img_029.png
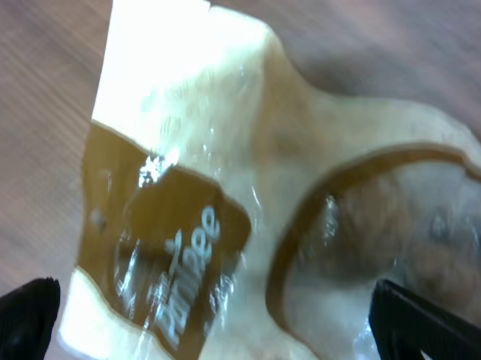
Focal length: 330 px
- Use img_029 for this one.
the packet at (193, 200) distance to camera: 5 inches.
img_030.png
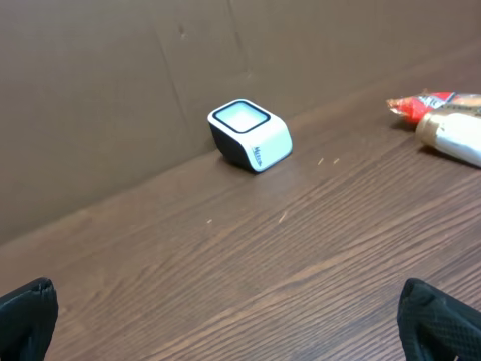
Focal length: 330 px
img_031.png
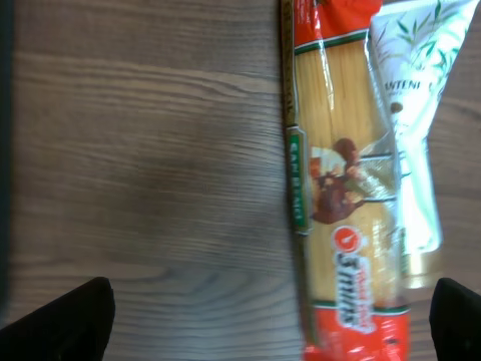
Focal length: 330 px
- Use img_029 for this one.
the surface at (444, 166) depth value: 4 inches.
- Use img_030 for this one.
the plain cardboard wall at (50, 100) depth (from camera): 20 inches.
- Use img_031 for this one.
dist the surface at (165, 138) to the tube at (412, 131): 7 inches.
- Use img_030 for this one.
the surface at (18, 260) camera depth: 19 inches.
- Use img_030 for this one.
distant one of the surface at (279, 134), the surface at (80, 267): The surface at (279, 134).
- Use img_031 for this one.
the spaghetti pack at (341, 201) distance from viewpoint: 8 inches.
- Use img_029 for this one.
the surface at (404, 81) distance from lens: 4 inches.
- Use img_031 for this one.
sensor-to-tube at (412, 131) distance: 9 inches.
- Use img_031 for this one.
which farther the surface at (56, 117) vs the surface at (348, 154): The surface at (56, 117).
